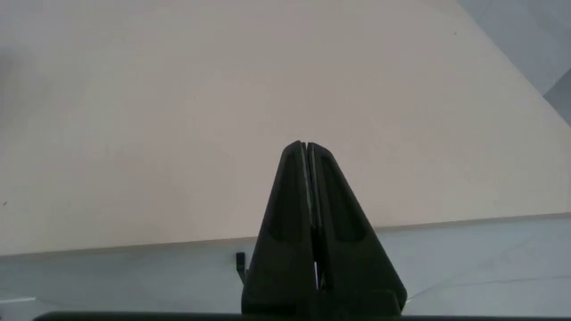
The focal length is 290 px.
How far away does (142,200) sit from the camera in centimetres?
32.2

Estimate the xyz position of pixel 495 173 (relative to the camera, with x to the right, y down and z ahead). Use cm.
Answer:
(25.1, 1.5, 34.4)

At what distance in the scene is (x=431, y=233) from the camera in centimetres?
31.9

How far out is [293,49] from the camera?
1.591 feet

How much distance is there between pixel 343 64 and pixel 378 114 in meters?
0.116

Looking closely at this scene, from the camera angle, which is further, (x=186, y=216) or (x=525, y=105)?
(x=525, y=105)

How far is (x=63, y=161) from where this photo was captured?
347mm

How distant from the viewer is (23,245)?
29.2 cm

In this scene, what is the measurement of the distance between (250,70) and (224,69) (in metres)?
0.040

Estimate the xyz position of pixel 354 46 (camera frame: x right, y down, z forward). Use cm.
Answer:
(11.9, -19.2, 49.1)

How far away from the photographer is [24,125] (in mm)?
377

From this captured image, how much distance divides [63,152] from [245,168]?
225mm

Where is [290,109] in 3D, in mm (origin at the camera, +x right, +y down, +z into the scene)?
(9, -71, 404)

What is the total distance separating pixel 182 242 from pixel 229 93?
22.0 cm

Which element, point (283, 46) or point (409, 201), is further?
point (283, 46)

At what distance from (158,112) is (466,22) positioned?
1.829 feet

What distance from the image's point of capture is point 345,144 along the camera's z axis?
0.370 meters

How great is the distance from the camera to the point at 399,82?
0.438 metres

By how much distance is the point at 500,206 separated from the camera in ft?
1.052

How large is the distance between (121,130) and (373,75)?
0.365 meters

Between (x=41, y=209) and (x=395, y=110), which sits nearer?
(x=41, y=209)
